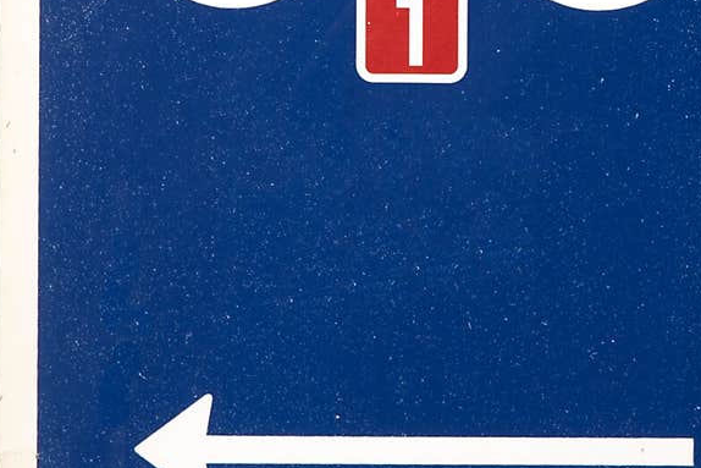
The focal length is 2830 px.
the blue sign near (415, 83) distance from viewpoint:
101.7 cm
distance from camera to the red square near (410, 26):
101.3 cm
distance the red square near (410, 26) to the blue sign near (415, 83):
2.1 cm
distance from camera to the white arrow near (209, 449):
101.6 cm
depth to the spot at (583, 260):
101.8 cm
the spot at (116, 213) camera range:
102.3 cm
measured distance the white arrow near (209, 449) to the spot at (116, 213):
9.1 cm
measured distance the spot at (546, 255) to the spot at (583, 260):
1.3 cm
